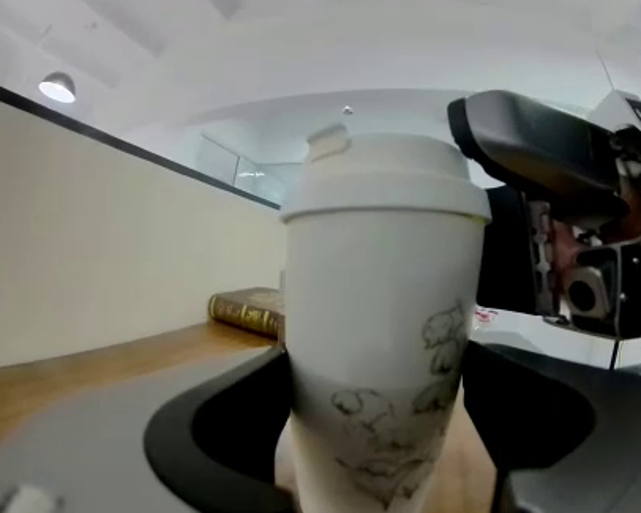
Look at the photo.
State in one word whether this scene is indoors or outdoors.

Indoors

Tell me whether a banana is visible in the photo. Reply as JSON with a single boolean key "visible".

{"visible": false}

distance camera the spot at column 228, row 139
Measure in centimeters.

around 354.8 cm

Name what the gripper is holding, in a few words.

a white lidded cup

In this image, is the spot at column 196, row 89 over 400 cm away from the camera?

no

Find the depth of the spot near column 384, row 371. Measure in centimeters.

around 6.6 cm

